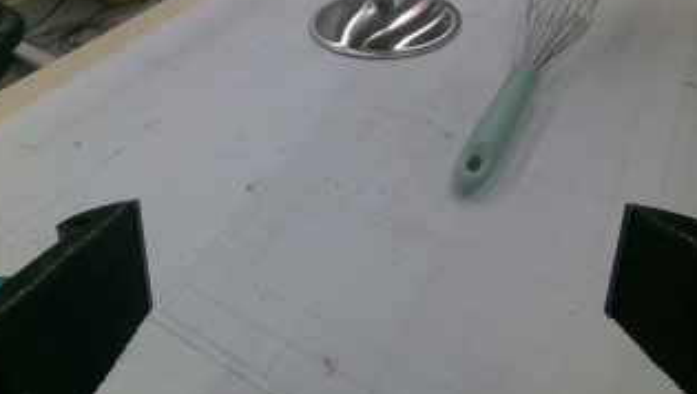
What's the camera depth reading for the surface at (583, 138)?
(1) 0.342 metres
(2) 0.541 metres
1

Camera distance of the surface at (140, 257)?
(1) 0.399 metres
(2) 0.189 metres
(3) 0.090 metres
3

Is the surface at (671, 40) nearer to the point the photo was taken from than the surface at (202, 133)?
(1) No
(2) Yes
1

